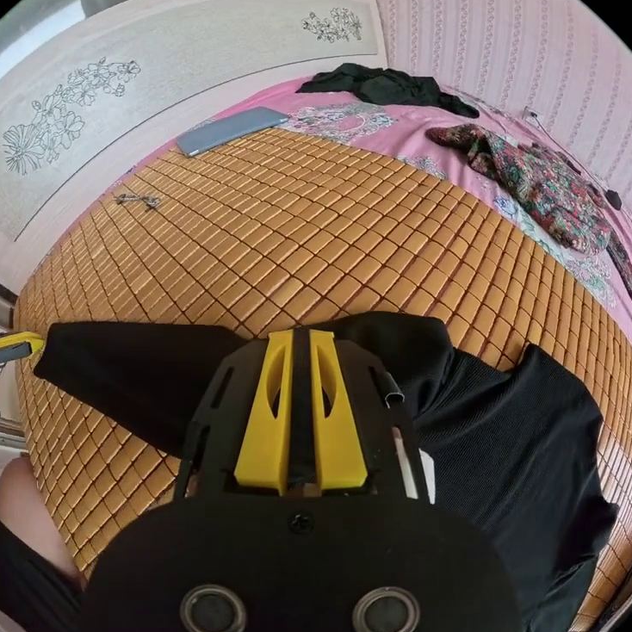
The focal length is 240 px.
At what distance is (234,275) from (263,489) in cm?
26.5

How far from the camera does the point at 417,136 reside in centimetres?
44.9

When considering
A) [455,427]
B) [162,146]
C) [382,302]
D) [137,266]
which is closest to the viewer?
[455,427]

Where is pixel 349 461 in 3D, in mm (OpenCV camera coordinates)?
(10, 40, 59)

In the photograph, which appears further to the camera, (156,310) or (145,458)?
(156,310)

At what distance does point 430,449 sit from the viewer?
0.605ft

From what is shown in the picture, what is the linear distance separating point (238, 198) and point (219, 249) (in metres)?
0.12

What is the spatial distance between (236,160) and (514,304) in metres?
0.55

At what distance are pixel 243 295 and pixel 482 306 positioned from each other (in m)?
0.28

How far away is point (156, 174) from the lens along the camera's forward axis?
0.45 metres

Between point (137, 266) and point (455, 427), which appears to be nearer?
point (455, 427)

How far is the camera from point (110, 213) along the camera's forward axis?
0.41 meters

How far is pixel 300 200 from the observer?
0.34 meters

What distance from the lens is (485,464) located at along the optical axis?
17.1 cm

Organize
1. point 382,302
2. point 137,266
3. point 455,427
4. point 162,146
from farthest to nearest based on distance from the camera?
point 162,146 → point 137,266 → point 382,302 → point 455,427

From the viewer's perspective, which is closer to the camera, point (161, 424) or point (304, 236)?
point (161, 424)

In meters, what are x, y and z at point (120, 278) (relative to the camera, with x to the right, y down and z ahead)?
(-0.309, -0.065, 0.306)

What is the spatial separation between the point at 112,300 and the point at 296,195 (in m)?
0.33

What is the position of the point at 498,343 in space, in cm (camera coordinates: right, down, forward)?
(20.7, 2.8, 22.8)

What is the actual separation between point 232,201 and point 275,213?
8.9 cm

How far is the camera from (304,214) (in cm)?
32.7

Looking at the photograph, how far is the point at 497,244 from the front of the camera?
0.30m

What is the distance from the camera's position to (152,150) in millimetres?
511
